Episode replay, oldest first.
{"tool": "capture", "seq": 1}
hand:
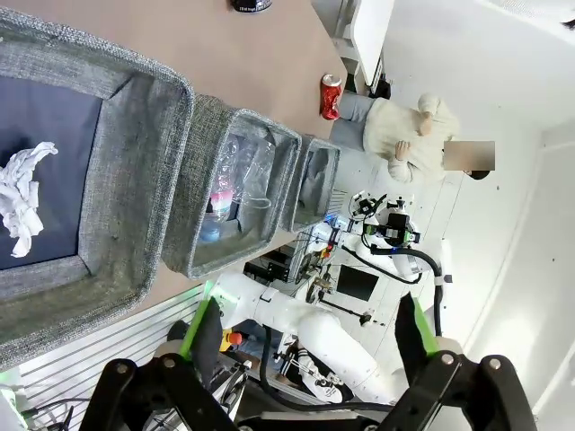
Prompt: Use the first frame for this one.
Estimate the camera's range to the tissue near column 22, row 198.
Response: About 19.0 cm

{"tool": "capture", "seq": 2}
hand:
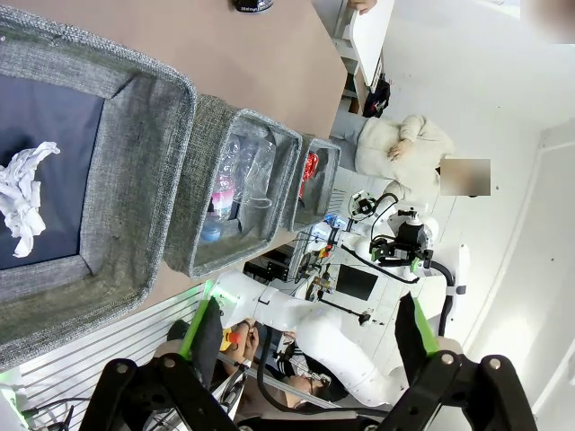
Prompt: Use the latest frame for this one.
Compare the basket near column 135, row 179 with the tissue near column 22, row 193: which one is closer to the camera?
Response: The tissue

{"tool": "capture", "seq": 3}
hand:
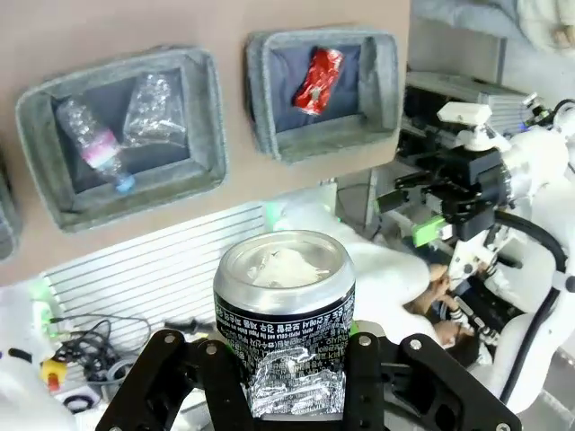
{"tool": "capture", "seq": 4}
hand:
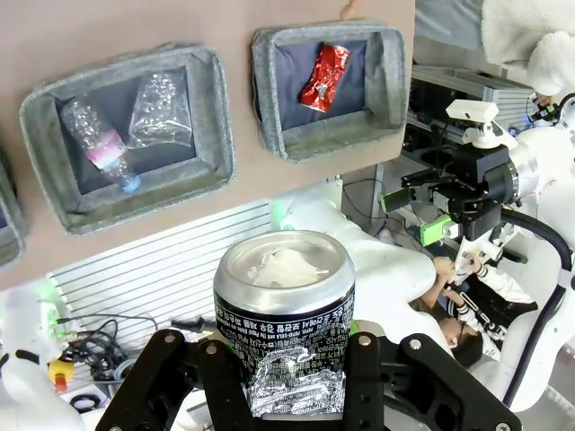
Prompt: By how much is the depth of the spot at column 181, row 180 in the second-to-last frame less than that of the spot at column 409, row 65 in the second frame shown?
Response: 251.4 cm

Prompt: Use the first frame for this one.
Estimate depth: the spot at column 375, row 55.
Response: About 136.1 cm

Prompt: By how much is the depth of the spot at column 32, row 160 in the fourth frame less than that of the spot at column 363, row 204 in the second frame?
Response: 163.5 cm

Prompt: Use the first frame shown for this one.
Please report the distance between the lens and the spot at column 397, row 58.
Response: About 288.0 cm

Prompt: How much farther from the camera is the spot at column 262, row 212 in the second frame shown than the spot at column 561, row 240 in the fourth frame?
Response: 29.3 cm

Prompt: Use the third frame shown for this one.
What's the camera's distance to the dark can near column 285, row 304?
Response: About 9.6 cm

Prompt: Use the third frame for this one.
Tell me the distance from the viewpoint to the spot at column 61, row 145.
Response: About 39.4 cm

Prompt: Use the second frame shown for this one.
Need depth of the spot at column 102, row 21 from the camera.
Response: About 22.0 cm

